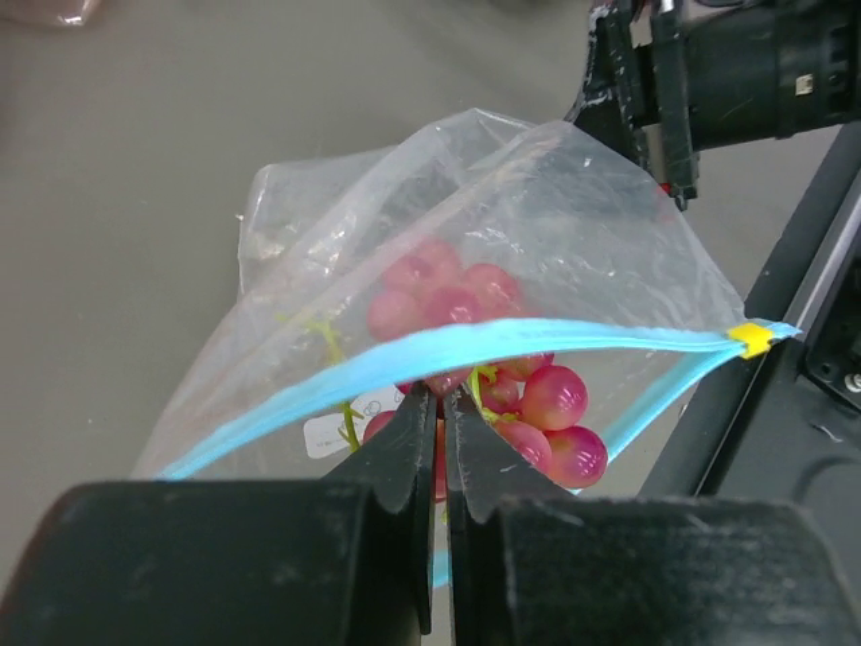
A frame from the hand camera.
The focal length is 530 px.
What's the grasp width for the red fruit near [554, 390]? 1.8 cm.
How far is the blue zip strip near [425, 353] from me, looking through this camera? 13.0 cm.
